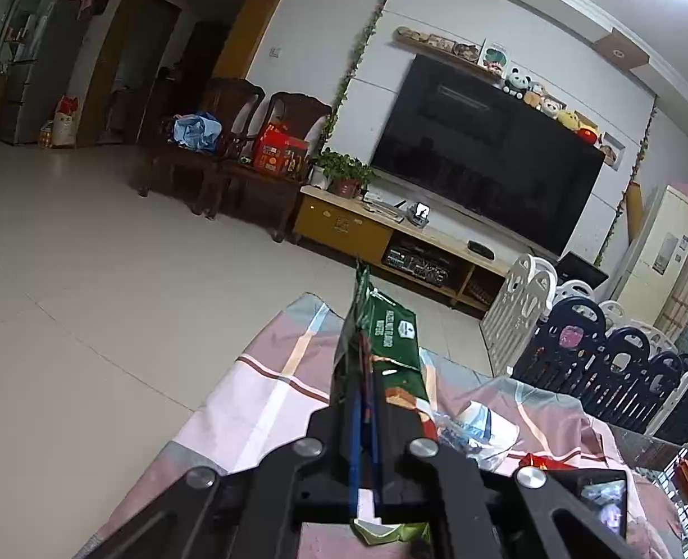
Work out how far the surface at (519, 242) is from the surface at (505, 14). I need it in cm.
193

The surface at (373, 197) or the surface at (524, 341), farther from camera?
surface at (373, 197)

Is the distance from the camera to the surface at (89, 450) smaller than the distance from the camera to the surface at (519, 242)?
yes

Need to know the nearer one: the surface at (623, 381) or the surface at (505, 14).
surface at (623, 381)

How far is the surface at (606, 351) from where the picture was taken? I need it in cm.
131

